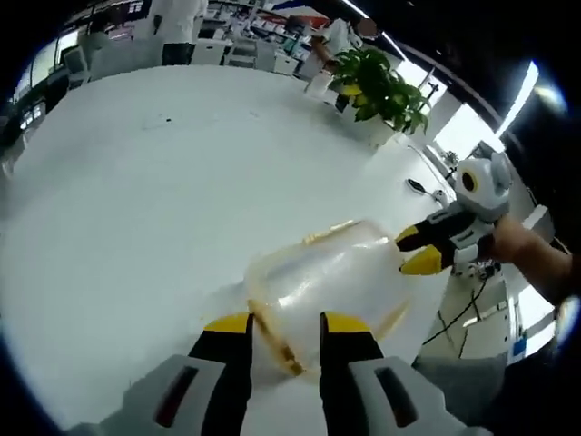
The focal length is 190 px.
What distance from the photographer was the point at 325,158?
0.405 meters

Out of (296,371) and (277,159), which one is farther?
(277,159)

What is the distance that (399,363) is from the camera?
49 mm

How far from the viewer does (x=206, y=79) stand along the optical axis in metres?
0.476

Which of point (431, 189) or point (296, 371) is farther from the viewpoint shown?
point (431, 189)

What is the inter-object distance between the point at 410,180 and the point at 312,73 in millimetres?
1056

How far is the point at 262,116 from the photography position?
0.417 metres

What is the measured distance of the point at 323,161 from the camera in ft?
1.290

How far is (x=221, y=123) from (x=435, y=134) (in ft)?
17.871

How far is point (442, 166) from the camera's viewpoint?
229.1cm

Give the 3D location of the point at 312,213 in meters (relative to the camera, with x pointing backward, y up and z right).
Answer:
(-0.288, 0.016, 0.038)

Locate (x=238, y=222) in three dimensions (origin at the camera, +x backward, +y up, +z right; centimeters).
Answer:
(-23.1, 0.2, -6.0)

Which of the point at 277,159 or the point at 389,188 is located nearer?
the point at 277,159

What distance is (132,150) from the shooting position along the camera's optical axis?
8.72 inches

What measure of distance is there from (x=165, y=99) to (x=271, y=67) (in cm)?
198.8

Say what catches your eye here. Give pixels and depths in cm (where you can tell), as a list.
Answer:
- white table [136, 209]: 18.3 cm
- potted plant [381, 91]: 41.7 cm
- clear plastic container [331, 277]
- yellow latch [272, 331]: 11.1 cm

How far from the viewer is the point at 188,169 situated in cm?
24.6

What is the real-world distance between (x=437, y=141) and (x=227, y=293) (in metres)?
5.593
